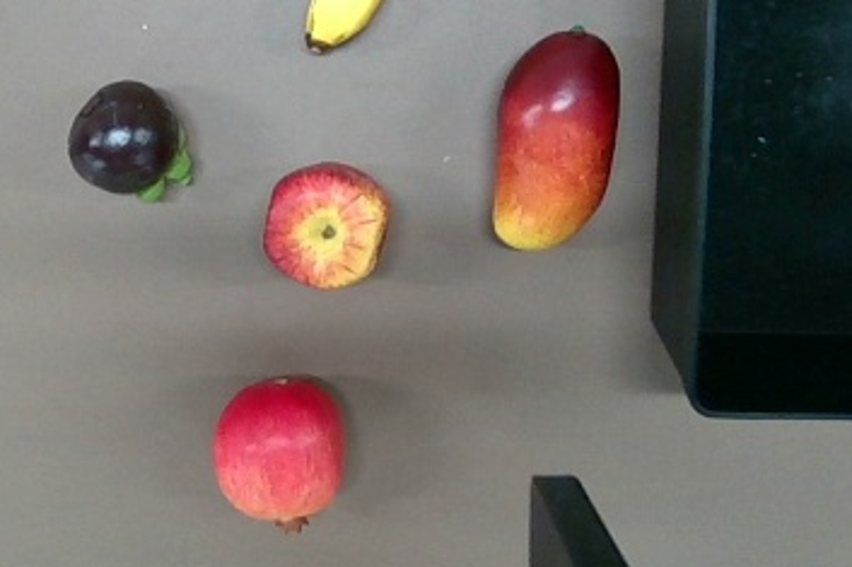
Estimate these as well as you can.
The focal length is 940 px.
- Tell me how the hand must move, in its own frame, to be at the box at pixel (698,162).
A. left: 18.2 centimetres, down: 3.3 centimetres and forward: 26.2 centimetres
B. left: 18.2 centimetres, up: 3.3 centimetres and forward: 26.2 centimetres
C. right: 18.2 centimetres, up: 3.3 centimetres and forward: 26.2 centimetres
D. right: 18.2 centimetres, down: 3.3 centimetres and forward: 26.2 centimetres
- C
- Forward gap along the approach axis between gripper tips and the pomegranate?
A. 16.6 centimetres
B. 33.0 centimetres
- B
